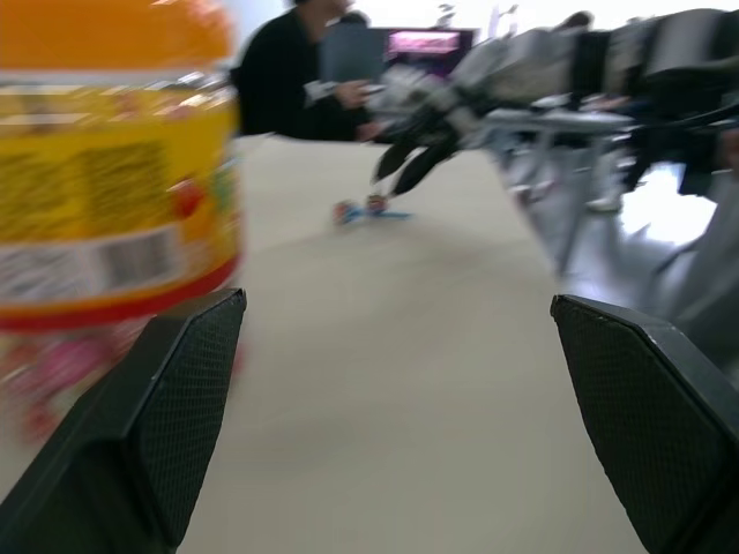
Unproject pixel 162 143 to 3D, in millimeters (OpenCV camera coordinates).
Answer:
(-72, -48, 160)

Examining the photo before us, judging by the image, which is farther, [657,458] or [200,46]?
[200,46]

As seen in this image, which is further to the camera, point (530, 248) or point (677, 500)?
point (530, 248)

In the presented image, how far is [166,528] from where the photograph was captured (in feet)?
0.212

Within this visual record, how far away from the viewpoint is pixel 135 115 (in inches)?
5.99

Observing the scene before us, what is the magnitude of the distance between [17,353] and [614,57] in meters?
0.454

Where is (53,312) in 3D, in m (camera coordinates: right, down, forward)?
(-0.111, 0.012, 0.162)

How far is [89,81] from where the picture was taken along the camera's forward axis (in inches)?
5.64

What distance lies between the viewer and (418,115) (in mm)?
451

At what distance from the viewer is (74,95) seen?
0.142 m

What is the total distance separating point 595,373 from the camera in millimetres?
84

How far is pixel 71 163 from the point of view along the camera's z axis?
144mm

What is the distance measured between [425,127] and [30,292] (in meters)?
0.375

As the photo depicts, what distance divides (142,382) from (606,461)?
77mm

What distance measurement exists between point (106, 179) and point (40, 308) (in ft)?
0.171

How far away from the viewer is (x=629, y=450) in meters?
0.072

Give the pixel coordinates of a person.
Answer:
[290, 75]

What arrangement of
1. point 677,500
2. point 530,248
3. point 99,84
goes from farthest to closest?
point 530,248 → point 99,84 → point 677,500
